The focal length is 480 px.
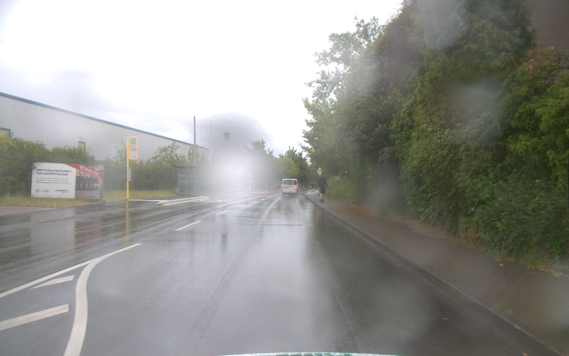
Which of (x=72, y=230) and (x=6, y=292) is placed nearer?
(x=6, y=292)

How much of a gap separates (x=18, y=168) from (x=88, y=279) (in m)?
19.1

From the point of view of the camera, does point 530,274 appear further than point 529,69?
No

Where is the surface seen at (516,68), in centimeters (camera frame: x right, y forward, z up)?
(484, 1019, 217)

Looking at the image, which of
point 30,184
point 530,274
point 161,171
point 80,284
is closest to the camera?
point 80,284

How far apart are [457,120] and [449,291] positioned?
5.28 metres

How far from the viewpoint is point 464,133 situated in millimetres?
9830

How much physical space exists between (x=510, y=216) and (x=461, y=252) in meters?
1.23

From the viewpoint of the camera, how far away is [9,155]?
22.7 metres

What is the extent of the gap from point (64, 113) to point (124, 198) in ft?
32.5

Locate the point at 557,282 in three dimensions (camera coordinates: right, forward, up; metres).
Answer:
(3.56, 6.35, -1.35)

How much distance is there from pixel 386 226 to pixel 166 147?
34.3 meters

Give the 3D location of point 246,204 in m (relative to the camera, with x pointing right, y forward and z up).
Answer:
(-2.55, 28.37, -1.64)

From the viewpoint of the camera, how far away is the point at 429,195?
38.8 feet

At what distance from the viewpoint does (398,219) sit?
1613 centimetres

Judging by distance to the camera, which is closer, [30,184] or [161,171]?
[30,184]

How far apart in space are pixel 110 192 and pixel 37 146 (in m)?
5.66

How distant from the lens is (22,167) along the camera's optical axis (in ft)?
76.9

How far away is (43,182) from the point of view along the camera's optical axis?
80.8 feet

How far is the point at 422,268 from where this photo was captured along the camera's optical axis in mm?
8029

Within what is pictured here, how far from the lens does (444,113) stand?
36.0ft

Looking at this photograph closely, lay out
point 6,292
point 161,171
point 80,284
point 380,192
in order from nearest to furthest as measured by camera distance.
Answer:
1. point 6,292
2. point 80,284
3. point 380,192
4. point 161,171

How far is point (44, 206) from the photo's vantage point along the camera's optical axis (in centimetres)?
2168
